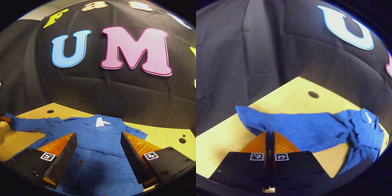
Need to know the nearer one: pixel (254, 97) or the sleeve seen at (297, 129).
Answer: The sleeve seen at (297, 129).
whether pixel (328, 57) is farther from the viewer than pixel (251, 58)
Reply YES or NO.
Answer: NO.
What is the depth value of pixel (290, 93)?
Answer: 39.5 cm.
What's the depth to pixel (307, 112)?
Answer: 31.6 cm.
